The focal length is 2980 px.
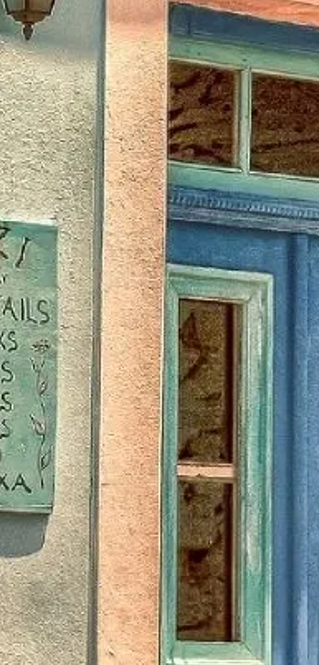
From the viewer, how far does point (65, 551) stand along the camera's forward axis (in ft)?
24.1

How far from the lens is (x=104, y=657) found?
7.35 metres

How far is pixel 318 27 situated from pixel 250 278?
2.34ft

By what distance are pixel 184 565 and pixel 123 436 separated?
1.73 feet

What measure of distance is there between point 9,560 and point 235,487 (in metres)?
0.86

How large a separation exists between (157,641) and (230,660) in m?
0.42

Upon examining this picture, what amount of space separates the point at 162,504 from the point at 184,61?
1167 mm

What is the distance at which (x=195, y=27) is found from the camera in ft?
25.7

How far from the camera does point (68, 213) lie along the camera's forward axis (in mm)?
7431

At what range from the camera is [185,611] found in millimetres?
7784

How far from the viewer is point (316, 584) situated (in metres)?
8.01

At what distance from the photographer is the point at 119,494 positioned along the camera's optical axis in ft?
24.4

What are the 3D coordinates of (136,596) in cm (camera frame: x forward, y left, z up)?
(743, 6, -66)

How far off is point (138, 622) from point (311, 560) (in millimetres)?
747

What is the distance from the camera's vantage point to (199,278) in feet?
25.8

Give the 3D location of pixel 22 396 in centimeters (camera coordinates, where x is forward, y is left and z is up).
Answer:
(728, 34, -16)

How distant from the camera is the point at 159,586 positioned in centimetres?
750

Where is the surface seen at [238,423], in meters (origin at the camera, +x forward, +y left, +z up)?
(7.89, -0.21, -0.24)
